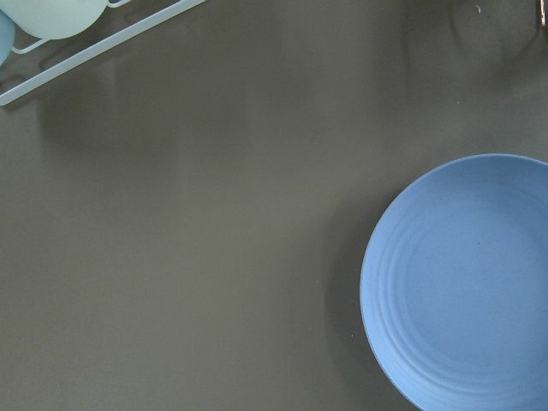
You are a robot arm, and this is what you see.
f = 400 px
In this image, the depth of the point at (263,110) is roughly 0.35 m.
The z-distance from the camera to the point at (370,256) is 0.33 m.
Judging by eye, the point at (418,209) is 0.34 m from the camera.
The point at (76,328) is at a depth of 0.34 m.
The distance between the lens and the point at (334,79) is 0.35 m.
As the crow flies, the point at (306,212) to the point at (100,240) is 0.18 m.
The segment joining the point at (334,79) and the point at (370,256) has a length of 0.16 m.
